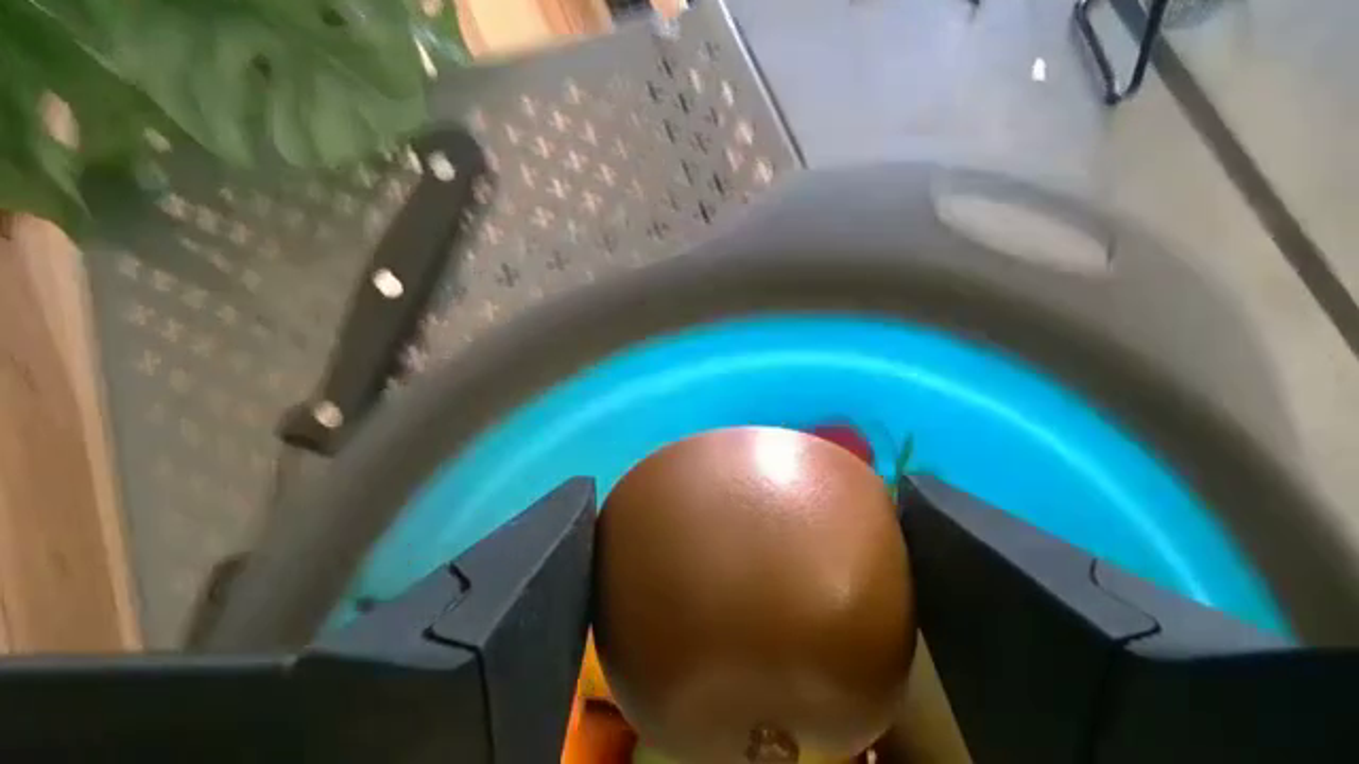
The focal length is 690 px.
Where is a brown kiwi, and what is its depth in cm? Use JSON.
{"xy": [752, 574], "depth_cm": 8.4}
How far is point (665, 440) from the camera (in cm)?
14.0
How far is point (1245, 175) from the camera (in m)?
1.383
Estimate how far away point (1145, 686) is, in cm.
5.5
